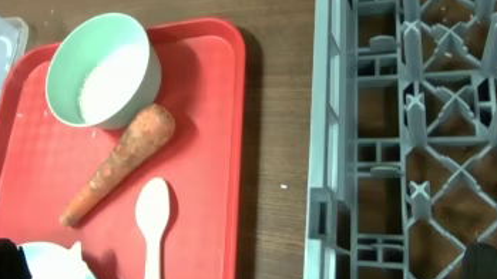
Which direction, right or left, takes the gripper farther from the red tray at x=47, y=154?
right

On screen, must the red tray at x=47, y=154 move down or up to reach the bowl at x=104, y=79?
up

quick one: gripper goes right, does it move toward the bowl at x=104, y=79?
no

